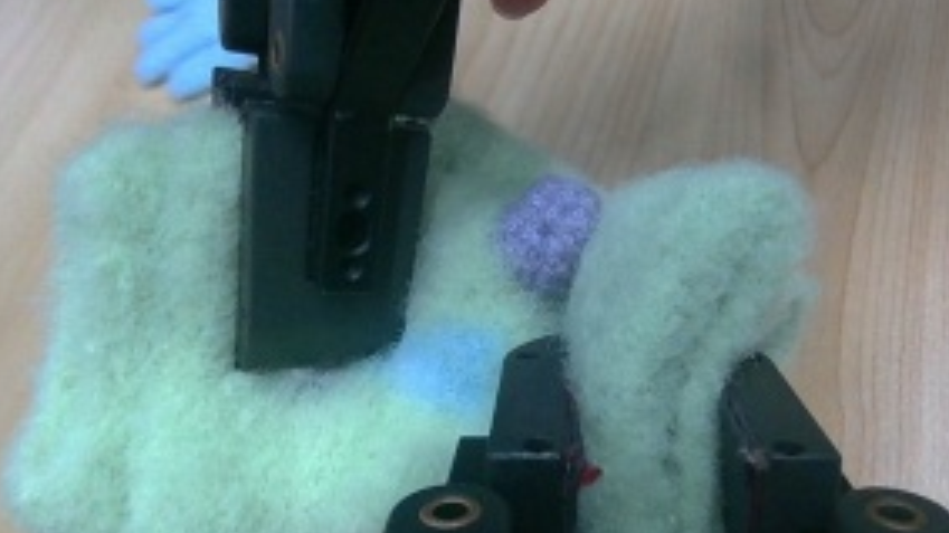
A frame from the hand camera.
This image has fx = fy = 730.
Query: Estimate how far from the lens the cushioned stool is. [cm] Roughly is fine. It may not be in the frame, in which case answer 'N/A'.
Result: N/A
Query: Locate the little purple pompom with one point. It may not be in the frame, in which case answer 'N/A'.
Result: (551, 232)
